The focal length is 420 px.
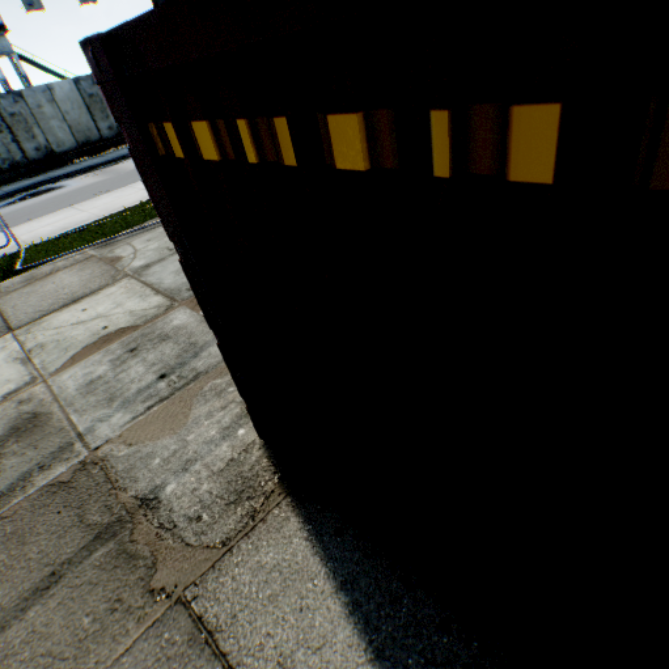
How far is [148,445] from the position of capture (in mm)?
4042

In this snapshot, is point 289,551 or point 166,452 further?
point 166,452

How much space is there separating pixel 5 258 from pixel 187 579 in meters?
10.3

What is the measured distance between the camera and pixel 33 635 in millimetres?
2788

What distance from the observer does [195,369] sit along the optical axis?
4.91 m

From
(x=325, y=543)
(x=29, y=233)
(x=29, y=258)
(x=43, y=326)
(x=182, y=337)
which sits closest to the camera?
(x=325, y=543)

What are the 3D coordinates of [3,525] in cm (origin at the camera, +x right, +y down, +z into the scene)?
(-285, 165, 360)

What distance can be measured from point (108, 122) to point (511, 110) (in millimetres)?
27145

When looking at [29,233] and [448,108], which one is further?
[29,233]

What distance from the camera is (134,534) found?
129 inches

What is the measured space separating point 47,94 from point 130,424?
2354 centimetres

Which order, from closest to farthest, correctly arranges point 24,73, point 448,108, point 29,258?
point 448,108, point 29,258, point 24,73

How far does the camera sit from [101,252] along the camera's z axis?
918cm

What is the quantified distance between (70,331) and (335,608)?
5776 millimetres

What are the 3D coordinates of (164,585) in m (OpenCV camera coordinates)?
(-1.19, 1.75, 2.89)

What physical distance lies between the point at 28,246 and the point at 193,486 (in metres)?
10.1

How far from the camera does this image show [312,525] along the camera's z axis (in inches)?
120

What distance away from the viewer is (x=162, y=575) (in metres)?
2.95

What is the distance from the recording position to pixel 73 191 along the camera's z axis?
1659cm

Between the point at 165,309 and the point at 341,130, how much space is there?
223 inches

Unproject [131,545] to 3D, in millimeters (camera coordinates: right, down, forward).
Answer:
(-1562, 1625, 3197)

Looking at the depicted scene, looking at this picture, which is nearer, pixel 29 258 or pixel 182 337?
pixel 182 337

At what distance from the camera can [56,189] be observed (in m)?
17.8
